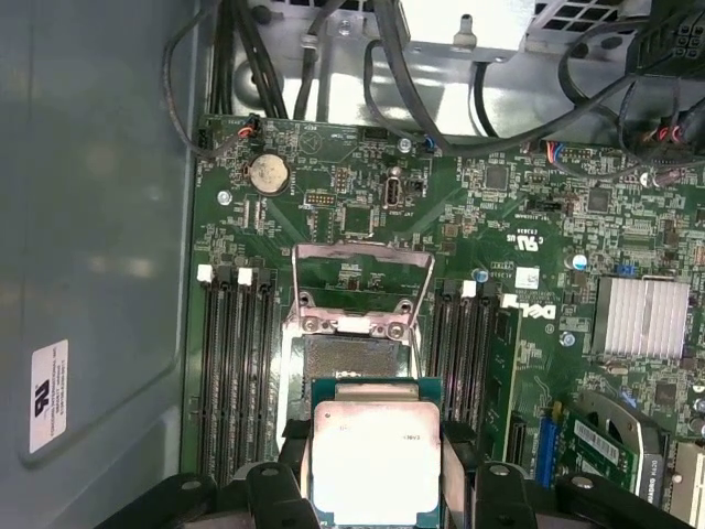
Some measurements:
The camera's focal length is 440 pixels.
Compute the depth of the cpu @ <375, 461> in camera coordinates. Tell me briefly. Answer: Roughly 14.3 cm.
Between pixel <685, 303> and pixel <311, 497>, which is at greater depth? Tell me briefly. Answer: The farther one is pixel <685, 303>.
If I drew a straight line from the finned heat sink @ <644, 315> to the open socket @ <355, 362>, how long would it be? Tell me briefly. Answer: I get 16.1 cm.
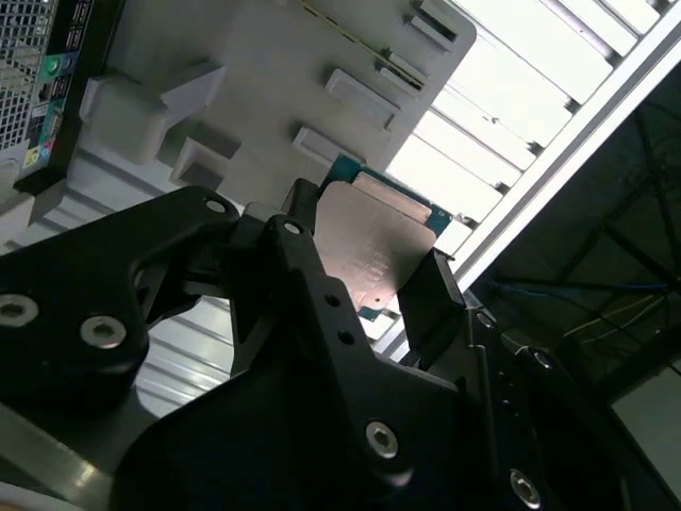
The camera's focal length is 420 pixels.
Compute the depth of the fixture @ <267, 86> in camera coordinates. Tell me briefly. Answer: Roughly 30.6 cm.
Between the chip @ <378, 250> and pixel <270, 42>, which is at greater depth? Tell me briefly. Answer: The farther one is pixel <270, 42>.
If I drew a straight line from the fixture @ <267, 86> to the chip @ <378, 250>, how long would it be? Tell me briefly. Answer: I get 21.2 cm.
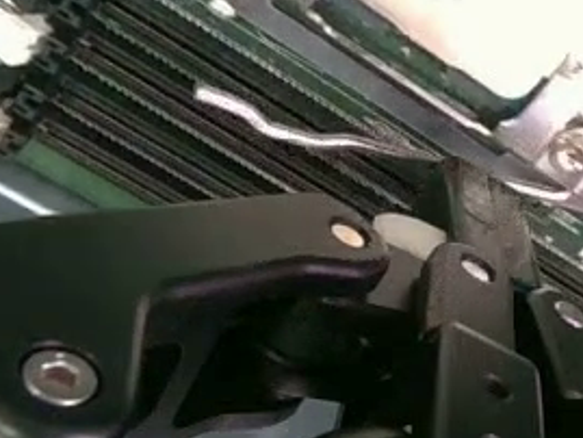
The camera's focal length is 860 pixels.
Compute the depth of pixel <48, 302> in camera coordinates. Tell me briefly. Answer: Roughly 8.1 cm.
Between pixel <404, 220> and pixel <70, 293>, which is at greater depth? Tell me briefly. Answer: The farther one is pixel <404, 220>.
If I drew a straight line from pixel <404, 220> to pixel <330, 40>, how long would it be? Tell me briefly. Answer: I get 4.1 cm.
